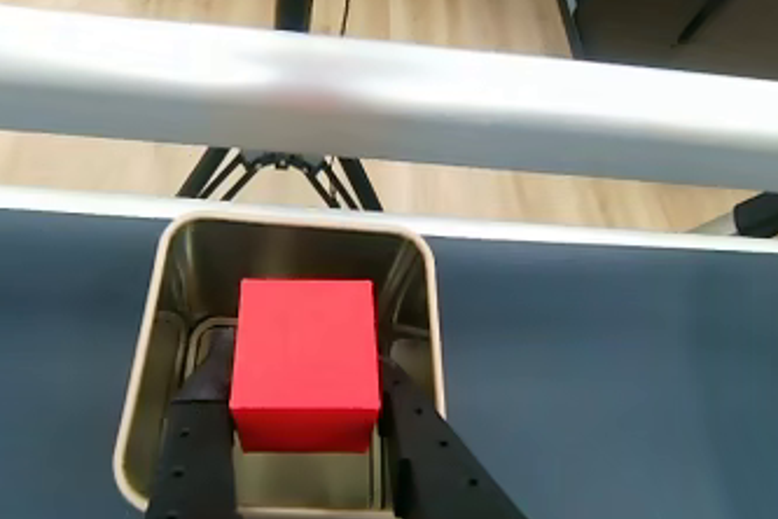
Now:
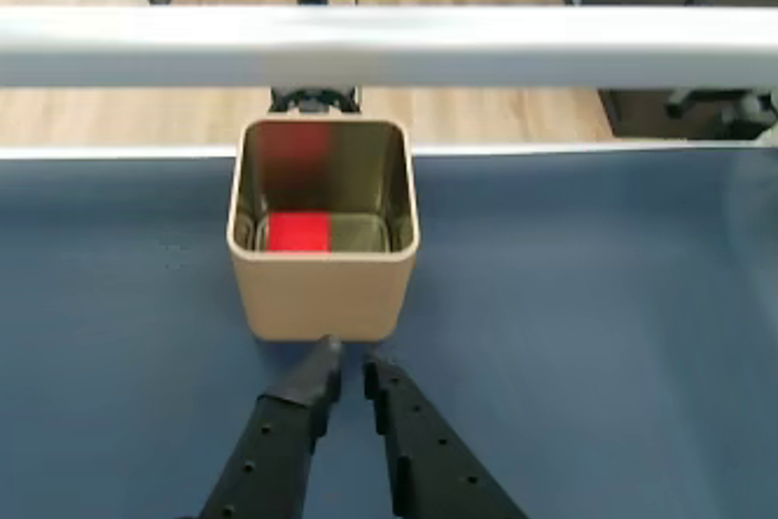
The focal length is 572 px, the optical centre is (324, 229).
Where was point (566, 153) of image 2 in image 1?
[615, 246]
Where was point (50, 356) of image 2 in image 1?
out of view
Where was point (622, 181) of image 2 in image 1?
[686, 293]
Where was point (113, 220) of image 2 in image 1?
out of view
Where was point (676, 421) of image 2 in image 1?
out of view
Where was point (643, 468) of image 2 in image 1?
out of view
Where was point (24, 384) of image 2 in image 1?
out of view
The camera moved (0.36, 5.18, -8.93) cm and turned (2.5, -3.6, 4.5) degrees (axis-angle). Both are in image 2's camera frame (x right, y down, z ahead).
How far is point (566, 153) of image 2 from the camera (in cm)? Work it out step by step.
Match in image 1: (615, 246)
Lens distortion: small
Without the rotation = (615, 246) rotated by (-2.5, 3.6, -4.5) degrees = (664, 247)
Parallax in x = 664 - 566 = 98 px
Pixels from centre = 664 - 324 = 340 px
Depth = (focal length * move right - pixels from centre * move ahead) / parallax = (572 * 0.36 - 340 * (-8.93)) / 98 = (205.92 - (-3036.2)) / 98 = 3242.12 / 98 = 33.1 cm
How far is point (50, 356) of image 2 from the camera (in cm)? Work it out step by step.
Match in image 1: out of view, so can't triangulate
Estimated depth: about 25.8 cm
